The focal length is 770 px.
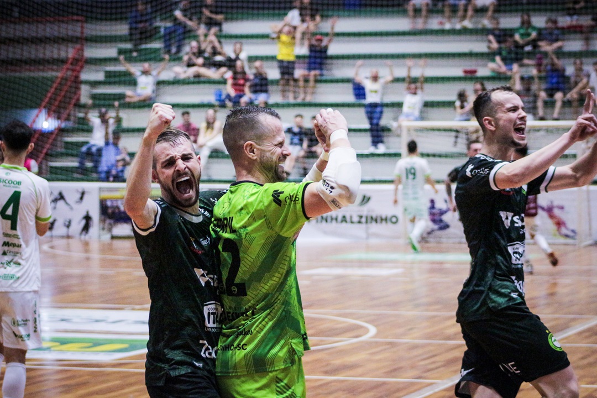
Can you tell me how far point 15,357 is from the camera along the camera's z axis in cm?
515

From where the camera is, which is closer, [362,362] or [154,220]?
[154,220]

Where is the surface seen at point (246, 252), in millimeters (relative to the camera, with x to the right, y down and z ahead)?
(-201, 209, 2992)

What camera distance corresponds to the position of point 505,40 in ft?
68.7

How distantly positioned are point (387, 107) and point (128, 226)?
24.7 feet

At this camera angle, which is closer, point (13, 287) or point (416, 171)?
point (13, 287)

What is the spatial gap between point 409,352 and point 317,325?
59.6 inches

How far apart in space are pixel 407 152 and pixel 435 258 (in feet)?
11.9

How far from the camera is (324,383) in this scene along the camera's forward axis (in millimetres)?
6012

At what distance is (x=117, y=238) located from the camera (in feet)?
61.9

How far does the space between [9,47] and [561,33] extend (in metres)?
16.5

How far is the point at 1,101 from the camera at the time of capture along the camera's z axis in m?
23.8

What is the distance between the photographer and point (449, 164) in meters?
19.0

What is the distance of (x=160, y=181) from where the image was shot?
3.25 m

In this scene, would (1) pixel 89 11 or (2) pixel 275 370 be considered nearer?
(2) pixel 275 370

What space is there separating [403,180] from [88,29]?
13.3 m

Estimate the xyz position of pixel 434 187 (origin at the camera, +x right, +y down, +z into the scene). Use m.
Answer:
(2.81, -0.23, 15.96)

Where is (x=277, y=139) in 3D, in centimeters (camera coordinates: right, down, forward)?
(-9, -24, 308)

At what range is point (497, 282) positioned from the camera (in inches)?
152

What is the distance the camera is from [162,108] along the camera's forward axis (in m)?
2.90

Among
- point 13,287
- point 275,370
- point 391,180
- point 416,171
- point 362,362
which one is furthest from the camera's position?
point 391,180

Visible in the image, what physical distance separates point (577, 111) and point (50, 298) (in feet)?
45.4

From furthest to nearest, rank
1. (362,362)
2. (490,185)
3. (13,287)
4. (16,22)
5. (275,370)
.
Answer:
(16,22), (362,362), (13,287), (490,185), (275,370)
